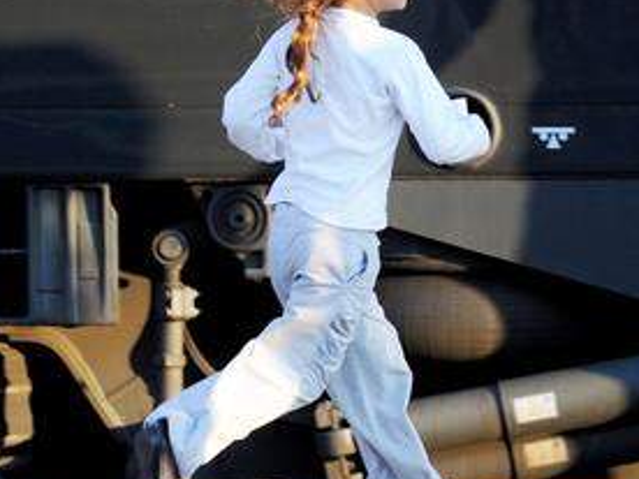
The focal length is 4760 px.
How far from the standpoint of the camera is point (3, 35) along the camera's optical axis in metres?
11.8

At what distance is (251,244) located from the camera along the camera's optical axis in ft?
39.7

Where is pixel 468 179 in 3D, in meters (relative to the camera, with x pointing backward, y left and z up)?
(-11.89, -0.37, 0.15)

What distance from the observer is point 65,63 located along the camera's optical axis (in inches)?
466

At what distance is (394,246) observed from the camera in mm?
12113

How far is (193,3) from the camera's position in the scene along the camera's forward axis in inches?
466

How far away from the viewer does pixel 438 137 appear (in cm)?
892

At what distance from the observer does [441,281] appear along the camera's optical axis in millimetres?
12350

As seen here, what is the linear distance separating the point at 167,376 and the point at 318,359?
338cm

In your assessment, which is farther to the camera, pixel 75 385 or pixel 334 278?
pixel 75 385

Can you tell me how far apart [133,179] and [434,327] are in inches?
38.2

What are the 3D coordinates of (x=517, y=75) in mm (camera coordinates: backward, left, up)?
(-11866, -494, 410)

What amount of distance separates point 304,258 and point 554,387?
10.9ft

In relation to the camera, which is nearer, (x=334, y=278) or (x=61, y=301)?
(x=334, y=278)

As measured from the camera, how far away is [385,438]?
9.13m

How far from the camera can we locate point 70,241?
12.0 m

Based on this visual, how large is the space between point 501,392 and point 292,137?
327 centimetres

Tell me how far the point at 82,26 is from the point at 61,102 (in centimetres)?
20

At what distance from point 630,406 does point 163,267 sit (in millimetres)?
1269

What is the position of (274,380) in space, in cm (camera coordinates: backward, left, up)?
(-902, 9, -27)

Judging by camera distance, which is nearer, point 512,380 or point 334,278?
point 334,278
